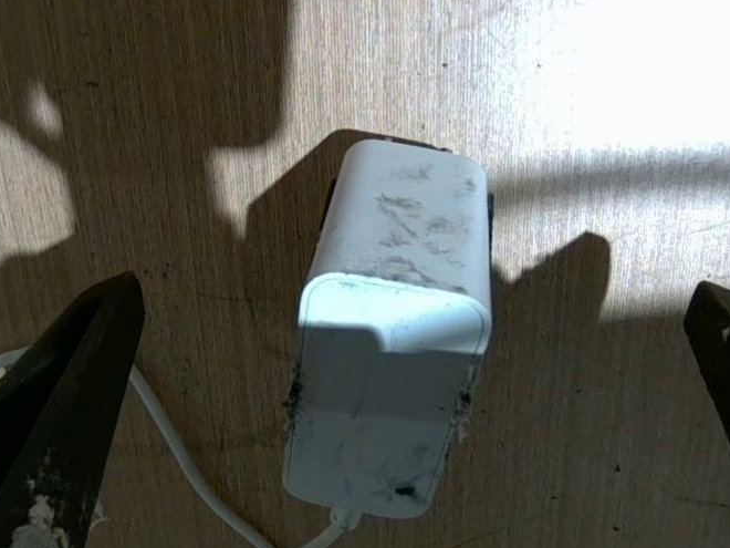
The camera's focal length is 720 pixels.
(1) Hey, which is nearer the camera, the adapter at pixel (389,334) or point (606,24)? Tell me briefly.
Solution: Looks like the adapter at pixel (389,334).
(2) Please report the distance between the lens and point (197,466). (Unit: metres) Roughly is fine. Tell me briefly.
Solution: About 0.18 m.
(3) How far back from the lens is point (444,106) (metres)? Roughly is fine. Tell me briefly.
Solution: Looks like 0.15 m.
